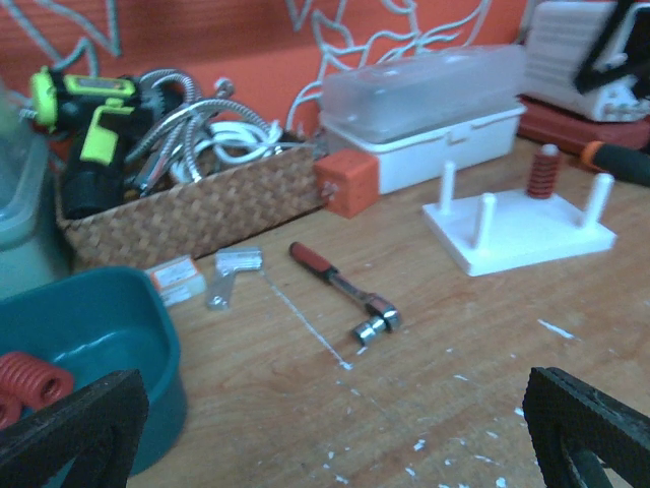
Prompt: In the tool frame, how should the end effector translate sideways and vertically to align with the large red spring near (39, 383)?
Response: 204mm left, 129mm down

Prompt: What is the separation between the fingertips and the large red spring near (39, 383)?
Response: roughly 274mm

